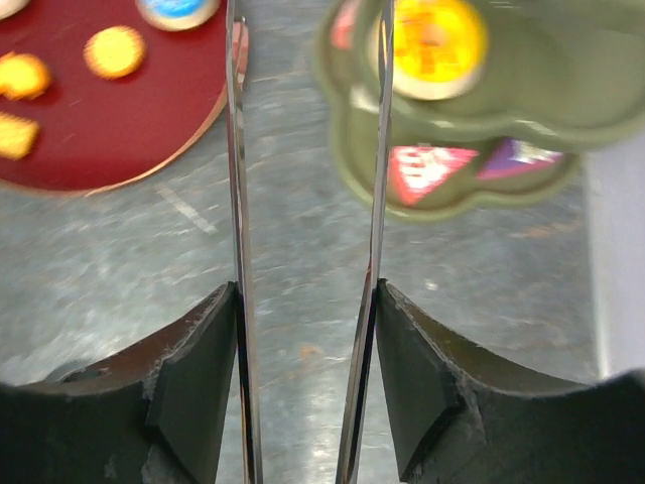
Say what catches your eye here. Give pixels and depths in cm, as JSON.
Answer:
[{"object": "round dark-red tray", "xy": [108, 131], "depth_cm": 39.8}, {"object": "olive-green tiered stand", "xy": [592, 91], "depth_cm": 27.9}]

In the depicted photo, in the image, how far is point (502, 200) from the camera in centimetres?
40.0

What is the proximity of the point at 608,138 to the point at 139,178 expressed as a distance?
0.349m

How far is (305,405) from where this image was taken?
0.368 meters

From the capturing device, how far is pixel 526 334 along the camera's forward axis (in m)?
0.392

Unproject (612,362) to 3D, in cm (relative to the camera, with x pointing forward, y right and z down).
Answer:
(39.5, 26.0, 10.8)

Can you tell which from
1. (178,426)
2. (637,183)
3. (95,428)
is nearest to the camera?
(95,428)

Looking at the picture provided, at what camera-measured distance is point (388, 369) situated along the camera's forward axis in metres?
0.123

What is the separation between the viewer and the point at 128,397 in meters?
0.058

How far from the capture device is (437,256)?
40.0cm

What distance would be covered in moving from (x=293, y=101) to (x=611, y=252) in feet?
1.106

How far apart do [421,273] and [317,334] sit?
0.354 ft

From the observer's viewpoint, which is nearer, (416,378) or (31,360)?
(416,378)

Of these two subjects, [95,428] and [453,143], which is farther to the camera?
[453,143]

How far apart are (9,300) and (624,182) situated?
579 millimetres

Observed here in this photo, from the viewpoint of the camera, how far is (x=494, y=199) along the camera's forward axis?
39.9cm

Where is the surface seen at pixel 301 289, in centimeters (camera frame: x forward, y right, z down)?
(38.6, -1.8, 4.2)

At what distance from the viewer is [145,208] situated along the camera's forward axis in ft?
1.281
